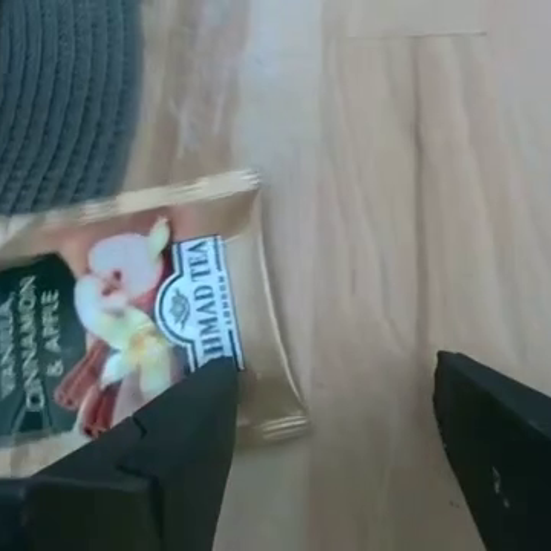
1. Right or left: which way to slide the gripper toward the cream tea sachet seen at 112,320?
left
